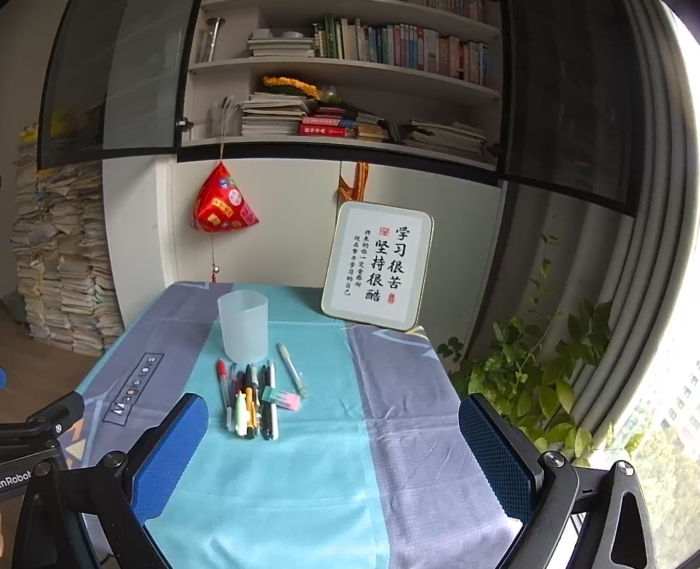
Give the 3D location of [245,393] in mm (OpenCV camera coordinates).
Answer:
(-138, 142, 359)

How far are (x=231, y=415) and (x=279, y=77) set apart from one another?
944 millimetres

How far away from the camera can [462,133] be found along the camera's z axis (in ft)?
2.949

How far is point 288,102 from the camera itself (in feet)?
2.557

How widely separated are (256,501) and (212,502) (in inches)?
1.78

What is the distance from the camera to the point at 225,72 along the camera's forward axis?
0.739 meters

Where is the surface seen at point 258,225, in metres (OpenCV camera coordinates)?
(-0.272, -0.181, 0.858)

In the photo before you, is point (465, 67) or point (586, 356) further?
point (465, 67)

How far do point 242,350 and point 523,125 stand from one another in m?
0.995

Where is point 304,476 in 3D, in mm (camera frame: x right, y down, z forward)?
(-47, 203, 268)

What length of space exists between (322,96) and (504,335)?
89.2cm

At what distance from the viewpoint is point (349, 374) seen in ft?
1.457

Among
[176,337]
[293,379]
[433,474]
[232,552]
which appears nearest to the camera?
[232,552]

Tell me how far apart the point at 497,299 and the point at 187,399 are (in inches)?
42.33

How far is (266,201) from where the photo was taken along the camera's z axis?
32.84 inches

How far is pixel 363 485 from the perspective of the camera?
265 millimetres

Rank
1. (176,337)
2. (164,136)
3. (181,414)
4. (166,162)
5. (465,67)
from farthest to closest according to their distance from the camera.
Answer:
(465,67) → (166,162) → (164,136) → (176,337) → (181,414)

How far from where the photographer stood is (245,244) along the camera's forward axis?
0.878 meters

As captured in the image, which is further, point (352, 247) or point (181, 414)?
point (352, 247)

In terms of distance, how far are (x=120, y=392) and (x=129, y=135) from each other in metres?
0.606

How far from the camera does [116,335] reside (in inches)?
38.33

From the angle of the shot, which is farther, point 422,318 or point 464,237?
point 422,318

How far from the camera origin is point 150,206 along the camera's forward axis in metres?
0.741
